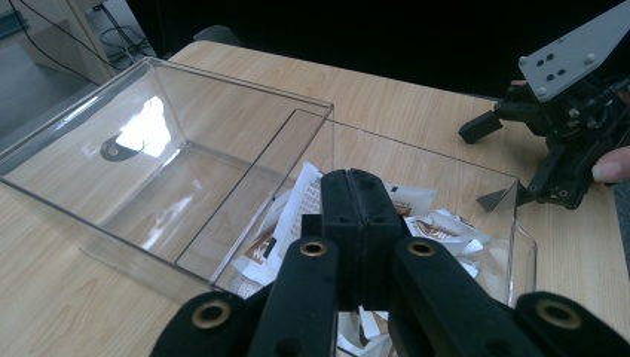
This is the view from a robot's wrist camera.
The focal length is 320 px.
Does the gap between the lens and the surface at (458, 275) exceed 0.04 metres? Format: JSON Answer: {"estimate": true}
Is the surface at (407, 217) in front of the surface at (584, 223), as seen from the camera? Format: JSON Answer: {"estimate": true}
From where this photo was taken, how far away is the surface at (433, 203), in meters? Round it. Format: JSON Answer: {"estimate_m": 0.25}
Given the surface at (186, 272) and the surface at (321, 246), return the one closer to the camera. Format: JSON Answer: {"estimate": "surface at (321, 246)"}
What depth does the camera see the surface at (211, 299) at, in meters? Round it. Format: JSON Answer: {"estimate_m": 0.06}
